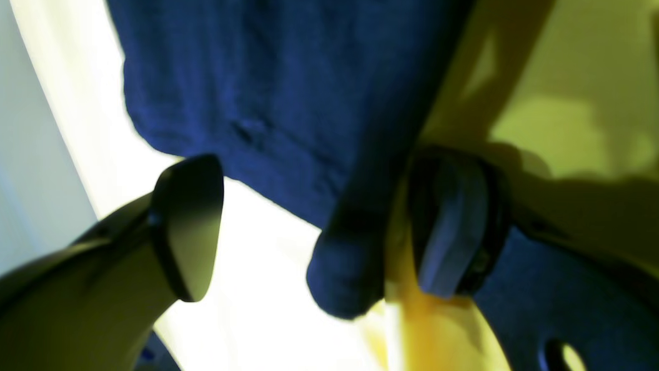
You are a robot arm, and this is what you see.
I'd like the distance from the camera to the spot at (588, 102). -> 74 mm, roughly.
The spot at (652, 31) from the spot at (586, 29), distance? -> That's roughly 16 mm.
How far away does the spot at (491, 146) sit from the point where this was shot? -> Approximately 91 mm.
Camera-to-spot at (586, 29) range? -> The depth is 70 mm.
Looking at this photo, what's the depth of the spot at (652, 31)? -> 73 mm.
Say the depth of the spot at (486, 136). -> Around 91 mm.
